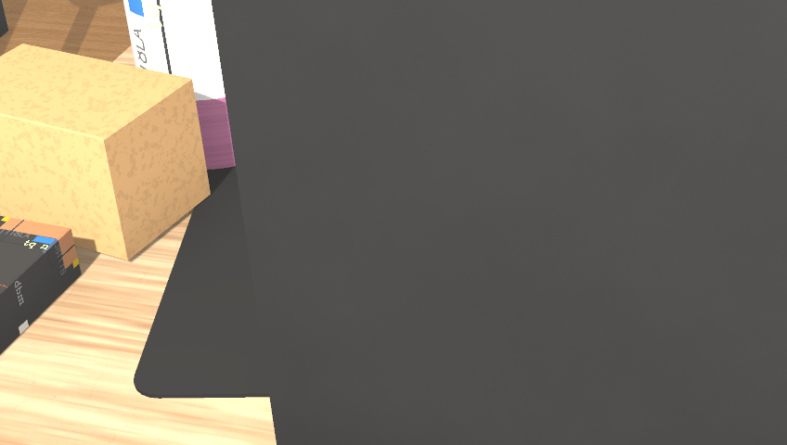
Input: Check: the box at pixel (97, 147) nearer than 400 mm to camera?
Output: No.
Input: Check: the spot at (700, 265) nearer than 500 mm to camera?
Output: Yes.
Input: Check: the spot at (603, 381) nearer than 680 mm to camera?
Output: Yes.
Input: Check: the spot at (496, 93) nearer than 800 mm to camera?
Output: Yes.
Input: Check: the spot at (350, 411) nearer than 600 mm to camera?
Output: Yes.
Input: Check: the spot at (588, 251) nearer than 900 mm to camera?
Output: Yes.
